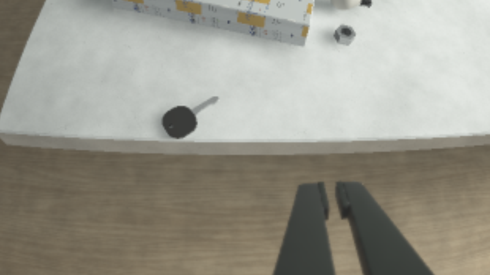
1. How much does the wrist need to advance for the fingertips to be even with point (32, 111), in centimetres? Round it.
I'd say 17 cm.
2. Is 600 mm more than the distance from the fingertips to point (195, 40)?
yes
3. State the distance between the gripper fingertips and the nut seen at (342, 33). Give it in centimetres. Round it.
It measures 29 cm.
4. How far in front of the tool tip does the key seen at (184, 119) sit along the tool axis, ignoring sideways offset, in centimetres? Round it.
That'd be 18 cm.
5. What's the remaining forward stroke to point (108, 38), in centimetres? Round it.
Still 24 cm.
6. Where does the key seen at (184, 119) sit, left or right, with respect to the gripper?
I'd say left.
